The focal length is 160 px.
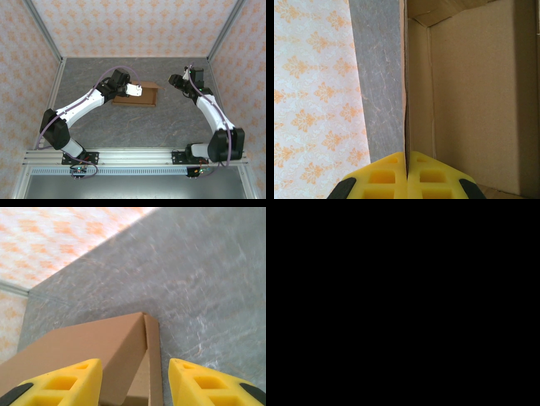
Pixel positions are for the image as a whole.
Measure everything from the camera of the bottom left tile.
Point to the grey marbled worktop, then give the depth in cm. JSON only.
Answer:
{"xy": [199, 289], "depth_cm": 28.2}

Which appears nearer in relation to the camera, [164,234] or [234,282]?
[234,282]

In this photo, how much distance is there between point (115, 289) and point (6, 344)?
2.093 feet

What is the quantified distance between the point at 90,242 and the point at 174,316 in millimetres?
397

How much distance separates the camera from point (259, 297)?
0.228m

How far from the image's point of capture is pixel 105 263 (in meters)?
0.466

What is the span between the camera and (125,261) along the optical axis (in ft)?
1.373

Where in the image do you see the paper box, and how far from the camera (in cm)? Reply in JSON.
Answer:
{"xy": [83, 344], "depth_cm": 25.2}

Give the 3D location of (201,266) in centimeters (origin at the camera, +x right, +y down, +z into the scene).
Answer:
(12.0, -6.9, 29.1)

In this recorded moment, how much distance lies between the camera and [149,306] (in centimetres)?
33.5

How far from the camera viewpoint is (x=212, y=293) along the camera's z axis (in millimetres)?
267

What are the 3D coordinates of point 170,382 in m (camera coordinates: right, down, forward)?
(0.020, 0.043, 0.091)

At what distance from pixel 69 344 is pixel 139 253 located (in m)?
0.257

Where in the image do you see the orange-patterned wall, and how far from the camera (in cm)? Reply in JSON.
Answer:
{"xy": [50, 236], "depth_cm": 50.7}

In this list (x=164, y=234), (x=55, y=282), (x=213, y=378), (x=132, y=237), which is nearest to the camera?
(x=213, y=378)

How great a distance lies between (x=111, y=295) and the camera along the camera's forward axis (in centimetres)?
41.4

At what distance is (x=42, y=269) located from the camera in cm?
66.5

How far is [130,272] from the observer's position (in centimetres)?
39.6

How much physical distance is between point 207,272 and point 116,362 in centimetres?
21.5

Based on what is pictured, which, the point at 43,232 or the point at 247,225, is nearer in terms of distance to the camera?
the point at 247,225
